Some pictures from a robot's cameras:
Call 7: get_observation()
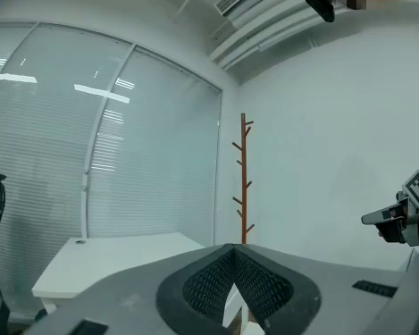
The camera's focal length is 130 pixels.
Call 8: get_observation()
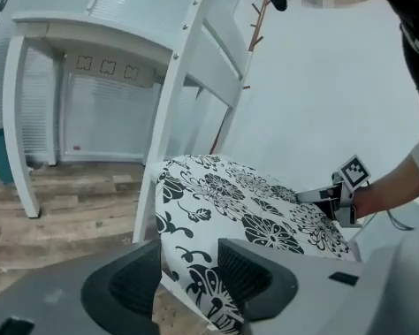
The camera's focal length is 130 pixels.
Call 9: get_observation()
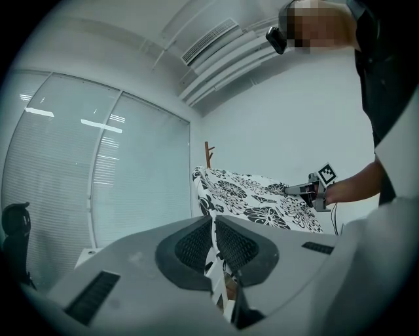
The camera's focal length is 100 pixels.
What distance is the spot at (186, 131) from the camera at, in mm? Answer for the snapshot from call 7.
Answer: 1193 millimeters from the camera.
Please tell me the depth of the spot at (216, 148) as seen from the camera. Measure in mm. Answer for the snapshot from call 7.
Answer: Close to 1376 millimeters.
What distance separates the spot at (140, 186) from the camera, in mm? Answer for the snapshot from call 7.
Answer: Looks like 919 millimeters.
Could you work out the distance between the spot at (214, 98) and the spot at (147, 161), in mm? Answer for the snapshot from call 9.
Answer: It's about 1268 millimeters.
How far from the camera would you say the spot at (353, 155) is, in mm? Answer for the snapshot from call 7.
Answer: Close to 628 millimeters.
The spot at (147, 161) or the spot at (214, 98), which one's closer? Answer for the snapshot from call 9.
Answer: It's the spot at (147, 161).
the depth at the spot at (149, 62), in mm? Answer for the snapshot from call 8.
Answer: 545 millimeters.
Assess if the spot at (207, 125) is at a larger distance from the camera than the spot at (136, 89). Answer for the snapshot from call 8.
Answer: Yes.
